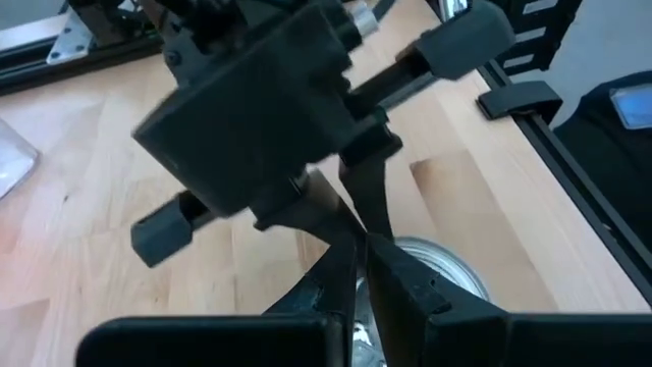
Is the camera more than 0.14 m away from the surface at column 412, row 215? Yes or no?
Yes.
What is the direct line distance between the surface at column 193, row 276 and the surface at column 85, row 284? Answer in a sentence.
The estimated distance from the surface at column 85, row 284 to the surface at column 193, row 276 is 0.085 m.
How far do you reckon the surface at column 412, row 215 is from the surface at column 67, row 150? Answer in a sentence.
The Euclidean distance from the surface at column 412, row 215 to the surface at column 67, row 150 measures 0.338 m.
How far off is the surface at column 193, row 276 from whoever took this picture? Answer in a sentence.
The surface at column 193, row 276 has a depth from the camera of 0.229 m.
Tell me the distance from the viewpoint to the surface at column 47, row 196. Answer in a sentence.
The surface at column 47, row 196 lies at roughly 0.296 m from the camera.
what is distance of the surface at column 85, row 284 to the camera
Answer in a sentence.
The z-distance from the camera to the surface at column 85, row 284 is 0.239 m.
